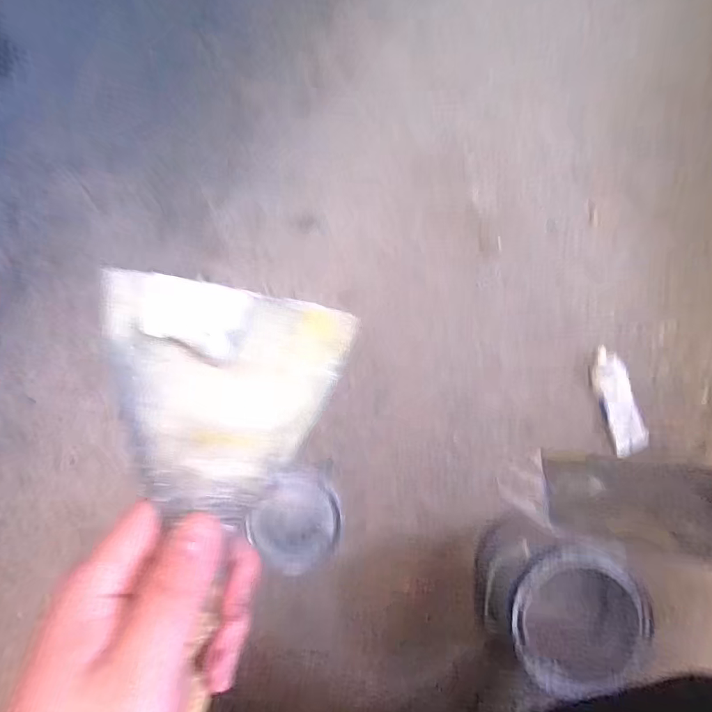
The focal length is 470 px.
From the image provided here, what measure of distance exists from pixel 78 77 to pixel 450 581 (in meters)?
0.871

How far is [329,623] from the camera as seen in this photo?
2.134 ft

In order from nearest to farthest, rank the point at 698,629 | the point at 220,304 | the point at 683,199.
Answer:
the point at 220,304
the point at 698,629
the point at 683,199

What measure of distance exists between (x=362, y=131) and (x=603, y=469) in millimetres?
634

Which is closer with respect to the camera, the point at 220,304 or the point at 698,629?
the point at 220,304

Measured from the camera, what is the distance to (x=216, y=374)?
185 millimetres

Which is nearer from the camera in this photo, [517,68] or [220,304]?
[220,304]

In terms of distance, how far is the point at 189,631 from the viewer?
0.574 ft

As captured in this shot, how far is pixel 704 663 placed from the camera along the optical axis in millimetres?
616

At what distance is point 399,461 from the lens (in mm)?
675

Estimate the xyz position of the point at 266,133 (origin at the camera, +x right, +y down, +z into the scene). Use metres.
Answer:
(-0.135, -0.337, 0.716)

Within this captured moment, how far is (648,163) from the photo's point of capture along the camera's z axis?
28.07 inches

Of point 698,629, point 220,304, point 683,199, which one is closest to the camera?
point 220,304

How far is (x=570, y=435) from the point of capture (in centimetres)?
67.7

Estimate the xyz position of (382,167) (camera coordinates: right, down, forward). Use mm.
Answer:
(39, -278, 693)

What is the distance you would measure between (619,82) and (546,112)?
123 mm

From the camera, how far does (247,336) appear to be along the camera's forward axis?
186mm

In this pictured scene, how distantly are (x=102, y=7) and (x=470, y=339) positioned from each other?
0.700m

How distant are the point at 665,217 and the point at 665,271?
8.3 cm

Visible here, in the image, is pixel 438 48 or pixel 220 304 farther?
pixel 438 48

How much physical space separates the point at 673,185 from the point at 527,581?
0.613 metres

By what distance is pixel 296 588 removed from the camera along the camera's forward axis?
646mm

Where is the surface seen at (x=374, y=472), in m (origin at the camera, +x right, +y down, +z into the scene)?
(0.026, 0.165, 0.670)
